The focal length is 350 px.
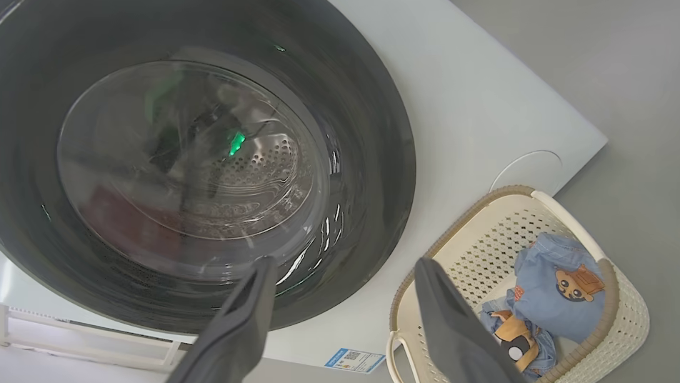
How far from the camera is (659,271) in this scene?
0.385 meters

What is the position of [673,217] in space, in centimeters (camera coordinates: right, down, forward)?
(38.5, 2.9, 39.7)

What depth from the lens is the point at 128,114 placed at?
381 mm

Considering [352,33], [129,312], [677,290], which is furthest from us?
[129,312]

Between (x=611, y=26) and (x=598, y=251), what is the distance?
45.1 cm

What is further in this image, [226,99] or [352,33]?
[226,99]

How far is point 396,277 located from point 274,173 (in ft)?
0.815

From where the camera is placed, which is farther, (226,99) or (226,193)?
(226,193)

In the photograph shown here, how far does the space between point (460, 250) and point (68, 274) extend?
0.519 metres

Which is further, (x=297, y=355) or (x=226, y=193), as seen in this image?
(x=297, y=355)

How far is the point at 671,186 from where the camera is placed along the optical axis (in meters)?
0.413

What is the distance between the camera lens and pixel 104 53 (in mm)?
318

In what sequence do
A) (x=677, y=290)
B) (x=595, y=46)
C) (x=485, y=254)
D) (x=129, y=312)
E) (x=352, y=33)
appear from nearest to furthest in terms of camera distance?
(x=352, y=33), (x=677, y=290), (x=129, y=312), (x=485, y=254), (x=595, y=46)

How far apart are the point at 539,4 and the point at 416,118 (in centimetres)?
53.7

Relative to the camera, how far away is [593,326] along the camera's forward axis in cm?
36.3

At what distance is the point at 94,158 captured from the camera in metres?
0.392

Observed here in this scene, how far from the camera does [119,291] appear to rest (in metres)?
0.446

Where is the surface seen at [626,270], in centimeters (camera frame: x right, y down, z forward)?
(34.7, 9.5, 41.3)

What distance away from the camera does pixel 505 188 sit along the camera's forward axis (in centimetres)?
44.6

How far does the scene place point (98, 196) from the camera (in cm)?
41.5

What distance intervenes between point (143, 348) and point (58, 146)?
1914mm

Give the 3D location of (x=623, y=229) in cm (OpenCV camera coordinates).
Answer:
(35.8, 4.7, 43.8)

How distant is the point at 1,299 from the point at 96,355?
1.738 meters
